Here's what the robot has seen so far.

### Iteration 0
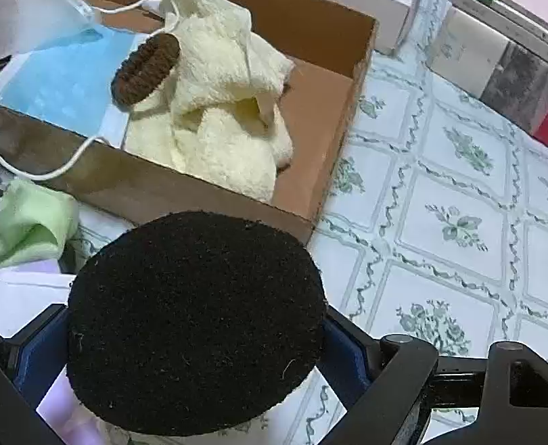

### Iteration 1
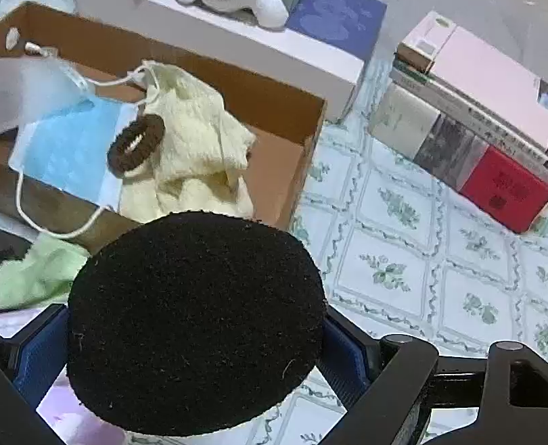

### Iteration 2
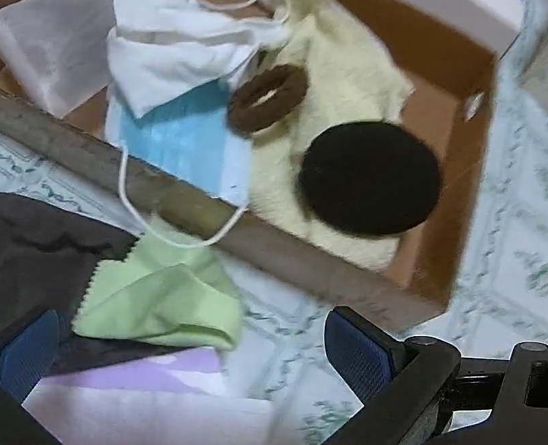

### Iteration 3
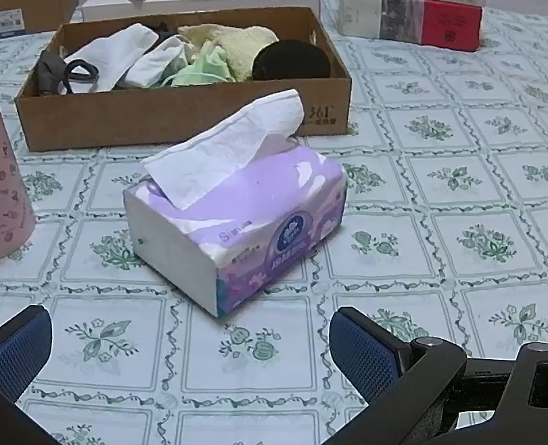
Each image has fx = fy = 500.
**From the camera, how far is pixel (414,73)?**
Approx. 0.619 m

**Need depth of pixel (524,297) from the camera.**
Approx. 0.355 m

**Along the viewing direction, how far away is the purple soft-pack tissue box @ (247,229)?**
Approx. 0.312 m

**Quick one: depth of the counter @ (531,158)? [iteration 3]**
Approx. 0.489 m

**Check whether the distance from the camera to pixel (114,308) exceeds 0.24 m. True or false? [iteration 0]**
False

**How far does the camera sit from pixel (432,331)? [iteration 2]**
Approx. 0.314 m

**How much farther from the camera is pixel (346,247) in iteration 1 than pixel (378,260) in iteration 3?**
0.063 m

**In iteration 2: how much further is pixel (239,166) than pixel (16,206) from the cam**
Approx. 0.045 m

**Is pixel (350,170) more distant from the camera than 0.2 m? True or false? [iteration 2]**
True

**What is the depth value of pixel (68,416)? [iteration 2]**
Approx. 0.182 m

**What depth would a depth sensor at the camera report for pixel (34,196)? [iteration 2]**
Approx. 0.292 m

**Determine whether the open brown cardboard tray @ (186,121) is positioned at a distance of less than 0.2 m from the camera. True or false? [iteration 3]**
False

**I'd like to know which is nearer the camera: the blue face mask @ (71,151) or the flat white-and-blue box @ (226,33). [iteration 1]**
The blue face mask

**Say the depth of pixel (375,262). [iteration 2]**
Approx. 0.299 m

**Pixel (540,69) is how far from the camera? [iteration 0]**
Approx. 0.396 m

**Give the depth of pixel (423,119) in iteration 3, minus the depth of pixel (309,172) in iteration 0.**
0.195 m

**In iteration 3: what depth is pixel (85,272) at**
Approx. 0.363 m

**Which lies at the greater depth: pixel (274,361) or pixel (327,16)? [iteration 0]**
Pixel (327,16)

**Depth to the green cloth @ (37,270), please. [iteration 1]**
Approx. 0.283 m

